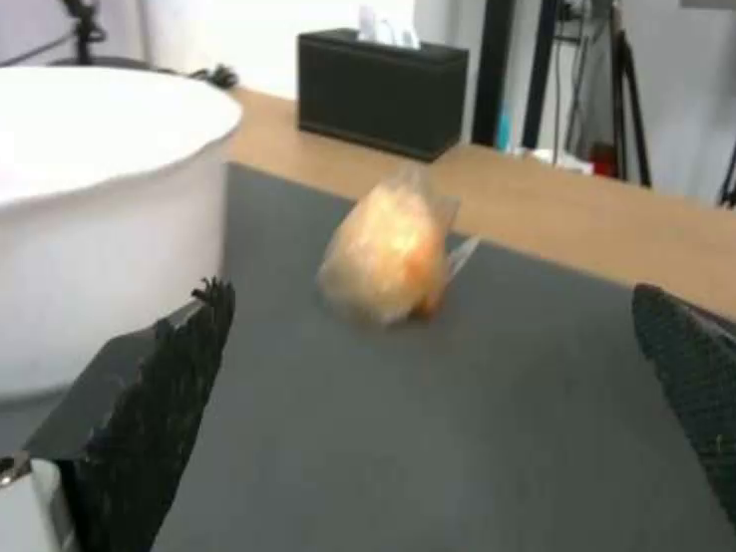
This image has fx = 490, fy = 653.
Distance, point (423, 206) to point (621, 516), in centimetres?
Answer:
18.3 centimetres
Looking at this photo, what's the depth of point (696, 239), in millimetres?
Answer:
485 millimetres
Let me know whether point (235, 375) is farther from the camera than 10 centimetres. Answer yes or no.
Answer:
yes
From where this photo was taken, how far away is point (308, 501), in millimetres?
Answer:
235 millimetres
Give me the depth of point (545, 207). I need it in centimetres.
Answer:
53.0 centimetres
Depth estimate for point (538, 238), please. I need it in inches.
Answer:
18.5 inches
